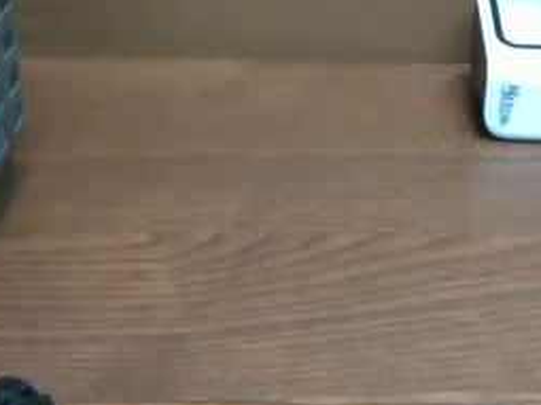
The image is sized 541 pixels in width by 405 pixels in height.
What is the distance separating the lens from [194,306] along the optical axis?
1.191 feet

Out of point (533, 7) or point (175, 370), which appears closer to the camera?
point (175, 370)

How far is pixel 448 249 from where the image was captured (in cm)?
39.1

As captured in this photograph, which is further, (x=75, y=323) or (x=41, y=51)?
(x=41, y=51)

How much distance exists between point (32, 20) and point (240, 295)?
392 mm

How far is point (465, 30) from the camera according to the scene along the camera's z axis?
59.6cm

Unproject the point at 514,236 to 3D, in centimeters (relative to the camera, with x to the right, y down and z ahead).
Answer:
(14.6, 2.1, 39.7)

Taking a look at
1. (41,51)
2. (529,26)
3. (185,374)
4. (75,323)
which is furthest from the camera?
(41,51)

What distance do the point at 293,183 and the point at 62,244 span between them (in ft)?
0.467

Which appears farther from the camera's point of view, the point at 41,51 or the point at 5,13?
the point at 41,51

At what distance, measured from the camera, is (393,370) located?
319 millimetres

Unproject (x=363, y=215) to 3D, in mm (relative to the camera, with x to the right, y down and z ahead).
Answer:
(58, 8, 421)

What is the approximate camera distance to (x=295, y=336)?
1.120 feet

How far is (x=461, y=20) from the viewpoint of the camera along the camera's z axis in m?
0.590

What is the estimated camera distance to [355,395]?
310mm

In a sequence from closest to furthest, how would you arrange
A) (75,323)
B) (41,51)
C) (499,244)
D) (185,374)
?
(185,374)
(75,323)
(499,244)
(41,51)

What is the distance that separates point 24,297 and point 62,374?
0.061m

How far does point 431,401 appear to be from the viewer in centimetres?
30.3

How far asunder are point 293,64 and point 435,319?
0.333 metres

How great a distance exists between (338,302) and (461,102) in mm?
257

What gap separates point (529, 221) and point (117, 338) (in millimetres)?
245

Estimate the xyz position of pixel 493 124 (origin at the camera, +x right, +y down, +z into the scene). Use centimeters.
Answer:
(16.2, -5.7, 48.2)

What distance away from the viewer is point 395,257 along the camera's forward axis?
38.6 centimetres
